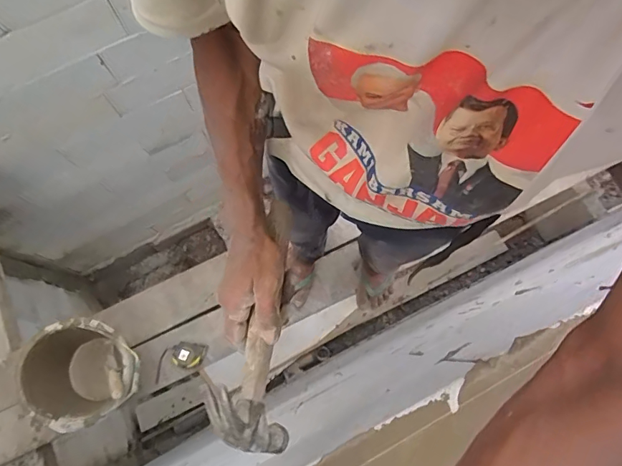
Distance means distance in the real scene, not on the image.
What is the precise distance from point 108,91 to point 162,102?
0.276 m

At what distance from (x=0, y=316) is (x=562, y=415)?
1824 mm

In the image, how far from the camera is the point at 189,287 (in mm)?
1495

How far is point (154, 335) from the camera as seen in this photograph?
4.728ft

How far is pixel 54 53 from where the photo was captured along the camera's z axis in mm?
1498

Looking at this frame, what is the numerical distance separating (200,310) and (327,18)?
1.314 meters

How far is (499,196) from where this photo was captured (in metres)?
0.345

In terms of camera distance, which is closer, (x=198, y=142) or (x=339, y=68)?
(x=339, y=68)

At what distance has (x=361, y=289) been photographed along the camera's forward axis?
1.467m

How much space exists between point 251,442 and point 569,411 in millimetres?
305

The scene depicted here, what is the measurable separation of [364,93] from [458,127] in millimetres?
71

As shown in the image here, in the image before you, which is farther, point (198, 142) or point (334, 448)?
point (198, 142)

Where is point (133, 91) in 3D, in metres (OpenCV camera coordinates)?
(-0.761, -0.609, 1.928)

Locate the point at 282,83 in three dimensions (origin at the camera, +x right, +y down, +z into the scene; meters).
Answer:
(-0.029, -0.153, 0.460)

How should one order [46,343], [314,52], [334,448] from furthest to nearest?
[46,343] → [334,448] → [314,52]

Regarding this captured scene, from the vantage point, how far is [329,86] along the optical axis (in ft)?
1.093

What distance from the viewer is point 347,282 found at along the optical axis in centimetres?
148.3

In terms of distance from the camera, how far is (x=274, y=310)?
0.497 m

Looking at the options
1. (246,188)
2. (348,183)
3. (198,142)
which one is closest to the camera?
(348,183)

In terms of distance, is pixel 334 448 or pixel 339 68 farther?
pixel 334 448

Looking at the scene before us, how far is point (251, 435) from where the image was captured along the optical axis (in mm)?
461

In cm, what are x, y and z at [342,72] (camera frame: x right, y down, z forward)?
(2.2, -11.0, 30.8)

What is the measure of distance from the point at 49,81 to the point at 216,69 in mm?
1463
